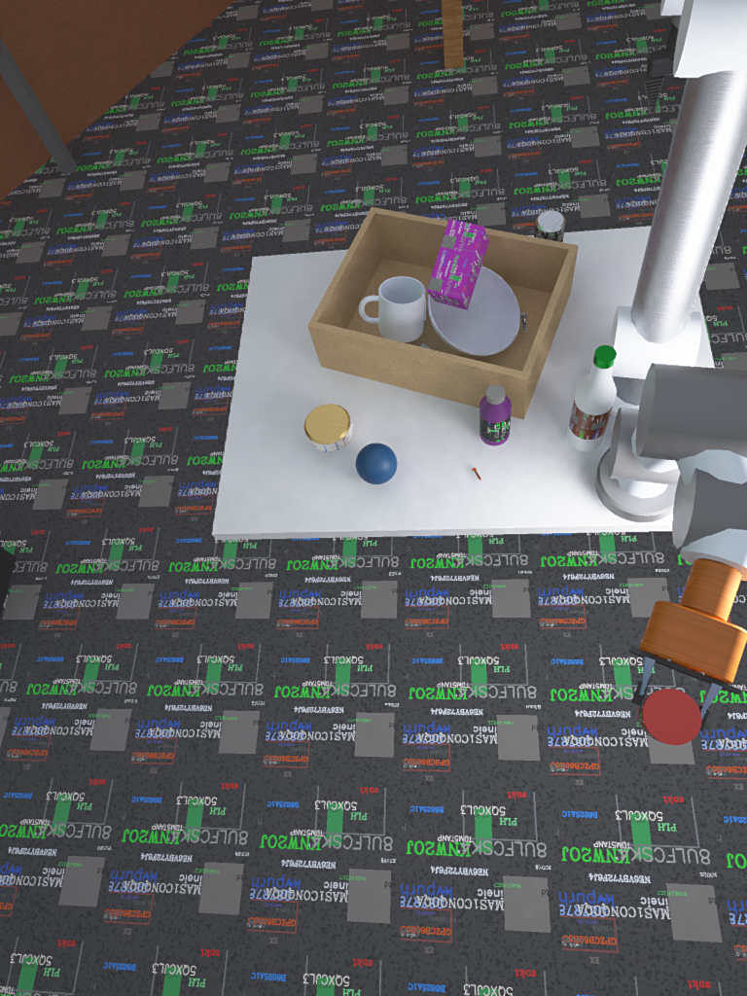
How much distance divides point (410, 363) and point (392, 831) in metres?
1.22

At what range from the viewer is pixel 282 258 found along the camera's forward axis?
4.902ft

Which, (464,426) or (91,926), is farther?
(91,926)

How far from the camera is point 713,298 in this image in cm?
236.3

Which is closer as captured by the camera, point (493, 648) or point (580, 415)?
point (580, 415)

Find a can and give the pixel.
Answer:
(329, 427)

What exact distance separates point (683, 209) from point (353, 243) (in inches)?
24.36

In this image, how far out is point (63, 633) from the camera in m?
2.15

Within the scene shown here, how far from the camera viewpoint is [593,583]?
2.00 metres

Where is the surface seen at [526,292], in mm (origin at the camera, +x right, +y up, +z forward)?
(296, 398, 1361)

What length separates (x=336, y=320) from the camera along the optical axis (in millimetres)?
1323

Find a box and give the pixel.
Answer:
[458,264]

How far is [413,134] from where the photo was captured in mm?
2926

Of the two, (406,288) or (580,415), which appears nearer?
(580,415)

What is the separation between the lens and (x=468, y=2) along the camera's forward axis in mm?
3275

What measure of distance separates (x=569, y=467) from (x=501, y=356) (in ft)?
0.84

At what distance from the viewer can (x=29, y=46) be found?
288.4 cm

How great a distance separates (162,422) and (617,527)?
175.8 cm

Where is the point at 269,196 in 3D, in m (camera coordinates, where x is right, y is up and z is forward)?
(-0.424, 1.233, 2.880)
